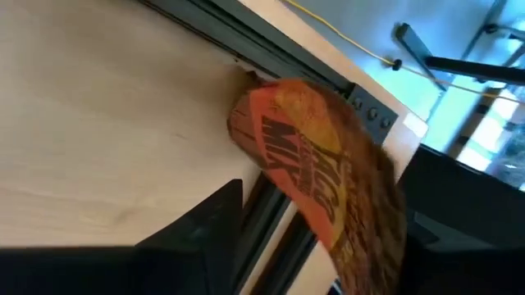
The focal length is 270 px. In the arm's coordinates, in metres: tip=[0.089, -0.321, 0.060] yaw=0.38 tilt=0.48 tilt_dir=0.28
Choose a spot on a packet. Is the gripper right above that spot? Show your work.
Packet: pixel (328, 180)
Spot straight below the gripper: (236, 145)
Offset right in the image ~ 0.009 m
Offset up in the image ~ 0.009 m, after correcting for the viewing angle (in raw pixels, the point is below the landing spot)
Image right, in the arm's axes = (cos(yaw), sin(yaw)) = (cos(0.38), sin(0.38)) = (0.929, 0.371)
Image up, in the arm's axes = (-sin(yaw), cos(yaw)) = (-0.371, 0.929)
Move = offset right * image right + offset up * image up = 0.009 * (0.929, 0.371) + 0.009 * (-0.371, 0.929) = (0.005, 0.012) m
New position = tip + move = (0.089, -0.321) + (0.005, 0.012) = (0.094, -0.309) m
Distance to move = sqrt(0.005**2 + 0.012**2) = 0.013 m
Lined up (within 0.02 m)? 0.013 < 0.02, so yes
